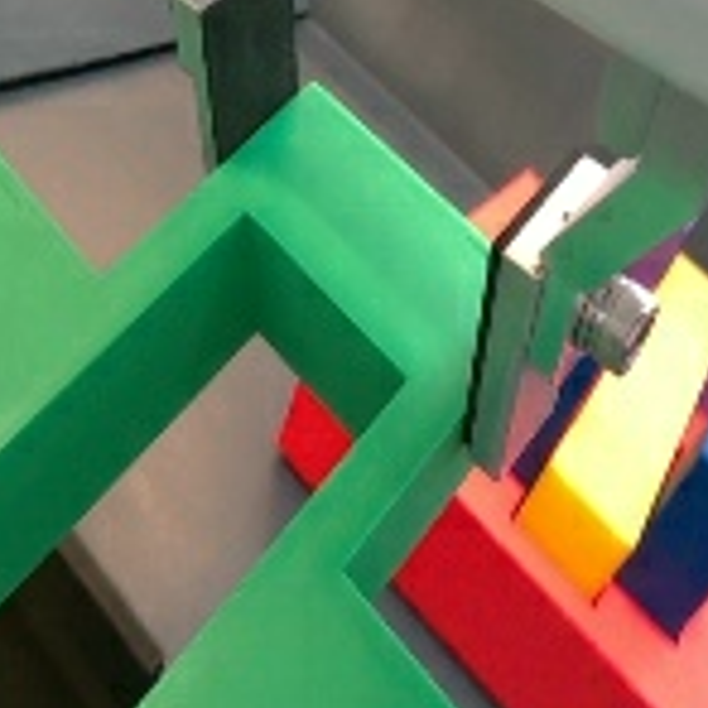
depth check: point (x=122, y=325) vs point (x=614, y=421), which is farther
point (x=614, y=421)
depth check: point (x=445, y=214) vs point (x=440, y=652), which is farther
point (x=440, y=652)
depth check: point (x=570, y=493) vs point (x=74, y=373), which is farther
point (x=570, y=493)
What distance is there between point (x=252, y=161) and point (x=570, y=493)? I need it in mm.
166 mm
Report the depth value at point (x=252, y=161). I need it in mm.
164 mm
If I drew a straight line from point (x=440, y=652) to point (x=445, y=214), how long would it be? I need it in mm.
193 mm
